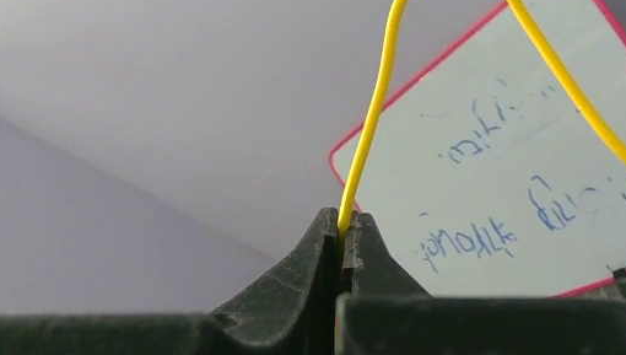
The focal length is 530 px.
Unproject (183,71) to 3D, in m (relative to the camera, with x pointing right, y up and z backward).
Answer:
(-0.169, 0.140, -0.718)

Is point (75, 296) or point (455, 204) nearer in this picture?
point (455, 204)

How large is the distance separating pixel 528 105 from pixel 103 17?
51.9 centimetres

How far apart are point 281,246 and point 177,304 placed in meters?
0.203

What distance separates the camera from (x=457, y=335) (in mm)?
32

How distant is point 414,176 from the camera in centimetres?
66.0

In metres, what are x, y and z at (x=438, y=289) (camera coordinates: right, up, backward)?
(0.168, -0.149, -0.702)

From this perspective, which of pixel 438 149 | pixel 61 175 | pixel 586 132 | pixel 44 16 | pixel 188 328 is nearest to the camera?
pixel 188 328

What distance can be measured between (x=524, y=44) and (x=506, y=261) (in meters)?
0.255

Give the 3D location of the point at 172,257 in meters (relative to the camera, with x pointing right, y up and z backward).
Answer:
(-0.240, -0.137, -0.956)

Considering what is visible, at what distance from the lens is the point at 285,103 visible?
2.331ft

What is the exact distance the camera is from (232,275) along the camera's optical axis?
998 millimetres

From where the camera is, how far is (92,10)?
2.222 ft

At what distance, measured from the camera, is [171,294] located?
93.0 centimetres

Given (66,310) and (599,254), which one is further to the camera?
(66,310)

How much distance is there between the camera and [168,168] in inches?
35.80

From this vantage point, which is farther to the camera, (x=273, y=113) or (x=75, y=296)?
(x=75, y=296)

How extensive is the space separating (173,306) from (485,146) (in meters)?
0.601

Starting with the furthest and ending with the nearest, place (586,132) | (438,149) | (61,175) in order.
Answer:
(61,175), (438,149), (586,132)

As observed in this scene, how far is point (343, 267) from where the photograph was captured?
9.9 cm

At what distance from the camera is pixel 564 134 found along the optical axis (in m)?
0.505

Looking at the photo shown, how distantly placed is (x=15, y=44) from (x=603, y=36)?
29.31 inches

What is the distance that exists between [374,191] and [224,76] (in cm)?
24.9
